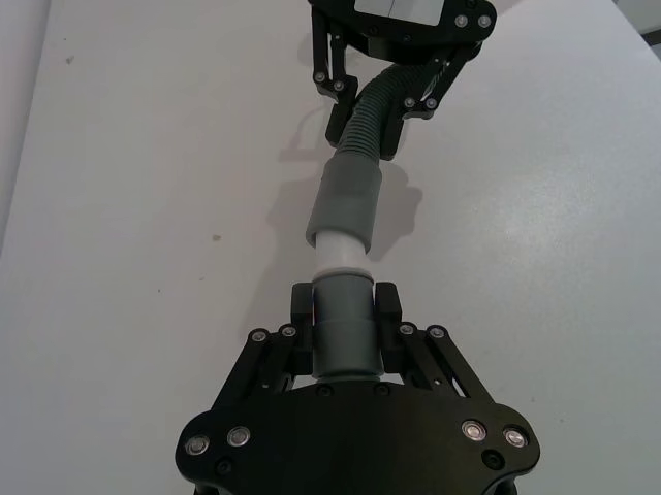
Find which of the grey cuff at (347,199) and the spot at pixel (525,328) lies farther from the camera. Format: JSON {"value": "spot at pixel (525,328)"}
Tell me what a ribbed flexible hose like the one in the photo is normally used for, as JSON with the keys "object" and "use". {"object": "ribbed flexible hose", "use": "carrying air or liquid"}
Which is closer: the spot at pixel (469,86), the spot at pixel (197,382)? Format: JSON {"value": "spot at pixel (197,382)"}
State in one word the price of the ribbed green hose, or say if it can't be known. Unknown
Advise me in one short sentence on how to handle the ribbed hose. Hold it gently and avoid kinking or crushing it.
